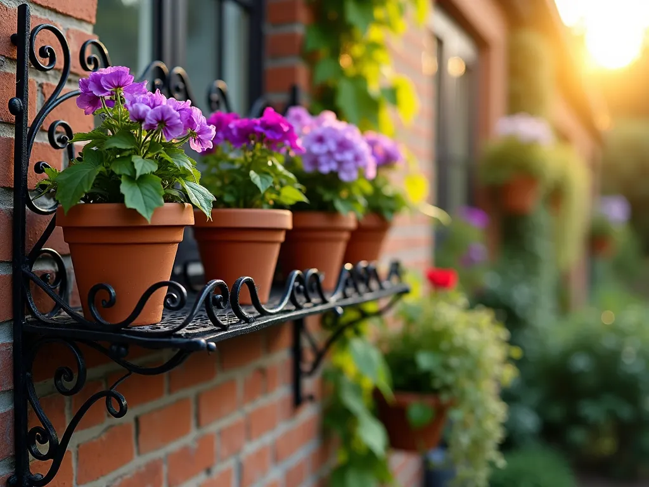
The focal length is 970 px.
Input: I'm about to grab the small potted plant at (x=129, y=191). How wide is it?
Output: 0.7 ft.
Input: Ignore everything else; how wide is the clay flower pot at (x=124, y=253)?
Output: 0.5 ft.
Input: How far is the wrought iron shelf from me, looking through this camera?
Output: 4.3 ft.
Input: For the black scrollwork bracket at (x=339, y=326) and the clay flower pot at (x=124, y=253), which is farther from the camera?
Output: The black scrollwork bracket.
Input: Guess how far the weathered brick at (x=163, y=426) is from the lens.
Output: 4.9 ft.
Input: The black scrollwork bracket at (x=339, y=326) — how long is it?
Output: 1.1 ft.
